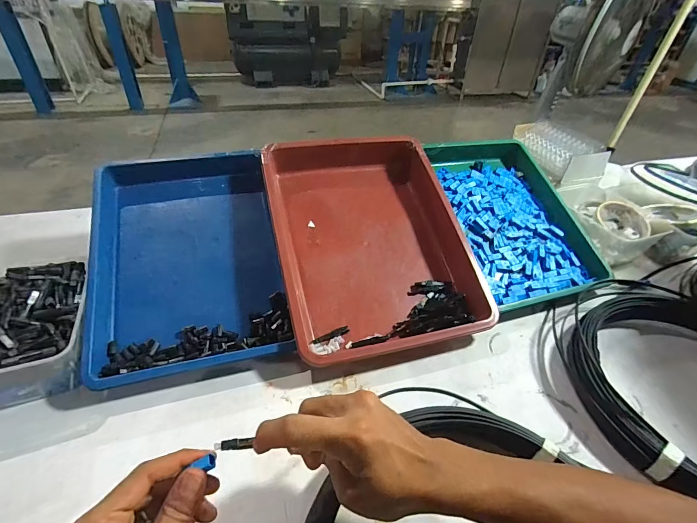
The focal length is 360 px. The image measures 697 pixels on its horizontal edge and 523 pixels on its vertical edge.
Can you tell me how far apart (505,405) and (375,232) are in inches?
11.60

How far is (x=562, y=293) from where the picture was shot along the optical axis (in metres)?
0.489

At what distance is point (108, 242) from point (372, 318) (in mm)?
361

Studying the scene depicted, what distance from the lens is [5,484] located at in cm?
32.6

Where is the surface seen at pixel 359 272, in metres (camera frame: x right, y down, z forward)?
(0.015, 0.017, 0.526)

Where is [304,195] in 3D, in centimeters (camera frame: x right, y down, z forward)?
(-7.0, -10.5, 57.3)

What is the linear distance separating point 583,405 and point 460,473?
0.797 feet

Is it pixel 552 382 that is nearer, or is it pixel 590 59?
pixel 552 382

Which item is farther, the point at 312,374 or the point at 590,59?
the point at 590,59

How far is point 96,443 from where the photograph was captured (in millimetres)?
359

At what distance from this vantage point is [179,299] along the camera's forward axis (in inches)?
18.43

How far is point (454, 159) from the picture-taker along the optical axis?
2.159ft

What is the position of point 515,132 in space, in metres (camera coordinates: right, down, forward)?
(0.352, -0.271, 0.756)

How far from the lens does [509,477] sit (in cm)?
25.9

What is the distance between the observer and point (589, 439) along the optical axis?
0.384 m

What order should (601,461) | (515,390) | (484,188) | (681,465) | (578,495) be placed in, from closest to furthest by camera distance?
1. (578,495)
2. (681,465)
3. (601,461)
4. (515,390)
5. (484,188)

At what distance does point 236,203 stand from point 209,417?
0.991ft

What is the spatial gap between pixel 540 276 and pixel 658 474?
27.7 cm

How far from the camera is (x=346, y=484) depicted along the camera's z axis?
239mm

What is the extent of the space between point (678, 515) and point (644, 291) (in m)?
0.403

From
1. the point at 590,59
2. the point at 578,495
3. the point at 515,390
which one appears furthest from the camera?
the point at 590,59

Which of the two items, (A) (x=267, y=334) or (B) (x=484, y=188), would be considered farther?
(B) (x=484, y=188)

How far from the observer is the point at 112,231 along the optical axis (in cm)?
48.2
